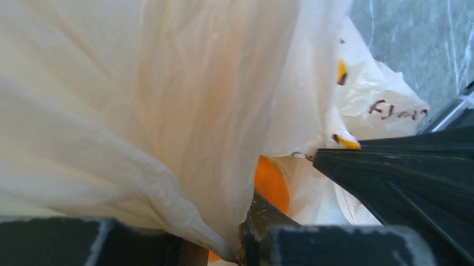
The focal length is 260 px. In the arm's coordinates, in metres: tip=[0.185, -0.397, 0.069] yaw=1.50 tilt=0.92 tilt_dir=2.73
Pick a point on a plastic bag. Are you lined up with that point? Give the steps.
Plastic bag: pixel (140, 91)
Where the gripper would land if lowered vertically: (200, 165)
Offset right in the image ≈ -0.043 m
Offset up in the image ≈ 0.053 m
Image right, in the arm's axes = (cos(yaw), sin(yaw)) = (cos(1.50), sin(1.50)) = (0.071, 0.997)
Image up, in the arm's axes = (-sin(yaw), cos(yaw)) = (-0.997, 0.071)
Move = offset right × image right + offset up × image up = -0.043 × (0.071, 0.997) + 0.053 × (-0.997, 0.071) = (-0.056, -0.039) m
Goal = tip + move = (0.185, -0.397) + (-0.056, -0.039) = (0.129, -0.436) m
Distance to move = √((-0.056)² + (-0.039)²) = 0.068 m
Lined up (within 0.02 m)? 0.068 ≥ 0.02, so no
